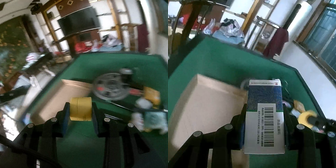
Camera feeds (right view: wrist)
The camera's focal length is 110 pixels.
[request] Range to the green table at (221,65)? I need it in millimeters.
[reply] 476 mm.
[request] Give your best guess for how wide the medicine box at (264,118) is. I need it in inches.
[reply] 1.4 in.
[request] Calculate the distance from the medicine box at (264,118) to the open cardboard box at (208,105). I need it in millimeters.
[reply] 263 mm.
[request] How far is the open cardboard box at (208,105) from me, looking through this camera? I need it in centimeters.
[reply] 28.9 cm.
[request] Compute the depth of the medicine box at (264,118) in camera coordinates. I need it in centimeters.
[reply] 9.4 cm.
